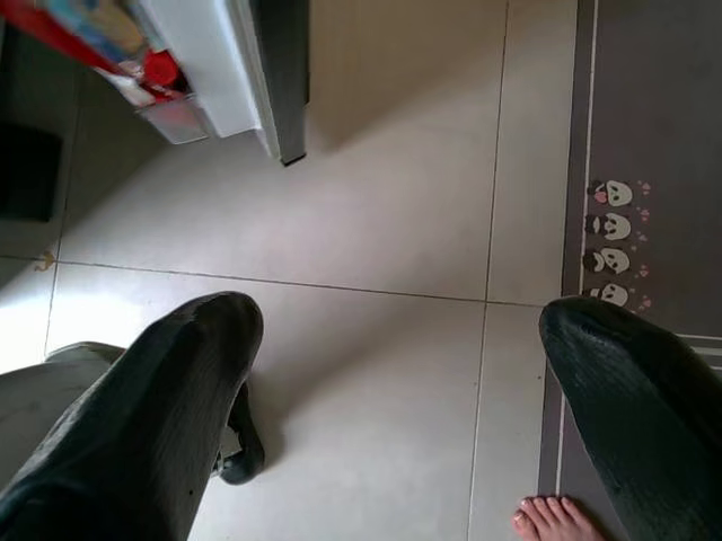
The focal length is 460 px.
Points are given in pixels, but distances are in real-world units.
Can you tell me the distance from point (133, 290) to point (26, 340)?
6.21 inches

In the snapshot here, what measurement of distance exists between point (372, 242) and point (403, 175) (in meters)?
0.111

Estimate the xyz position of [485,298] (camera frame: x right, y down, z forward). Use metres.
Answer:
(0.187, 0.048, 0.679)

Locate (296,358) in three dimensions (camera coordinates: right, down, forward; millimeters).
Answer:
(-90, 132, 647)

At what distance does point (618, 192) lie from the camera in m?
0.710

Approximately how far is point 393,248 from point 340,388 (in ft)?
0.704

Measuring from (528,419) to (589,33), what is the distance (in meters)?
0.633

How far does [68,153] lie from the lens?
2.082ft

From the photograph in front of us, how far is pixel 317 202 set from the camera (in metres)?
0.658

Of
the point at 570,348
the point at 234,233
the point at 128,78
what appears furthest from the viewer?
the point at 234,233

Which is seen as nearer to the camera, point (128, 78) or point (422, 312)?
point (128, 78)

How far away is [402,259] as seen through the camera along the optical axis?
66.8 centimetres

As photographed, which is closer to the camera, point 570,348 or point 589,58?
point 570,348

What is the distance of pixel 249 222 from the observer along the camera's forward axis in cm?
64.9

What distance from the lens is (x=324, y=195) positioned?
65.9cm

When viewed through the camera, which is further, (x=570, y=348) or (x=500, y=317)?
(x=500, y=317)

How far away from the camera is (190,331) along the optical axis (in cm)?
7.3

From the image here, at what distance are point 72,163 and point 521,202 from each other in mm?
650

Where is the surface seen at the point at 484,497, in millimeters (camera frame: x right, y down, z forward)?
(183, 341, 668)

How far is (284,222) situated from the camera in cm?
65.3

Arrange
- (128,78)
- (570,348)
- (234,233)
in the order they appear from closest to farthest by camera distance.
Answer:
(570,348)
(128,78)
(234,233)

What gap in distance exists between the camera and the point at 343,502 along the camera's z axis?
650mm

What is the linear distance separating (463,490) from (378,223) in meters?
0.409
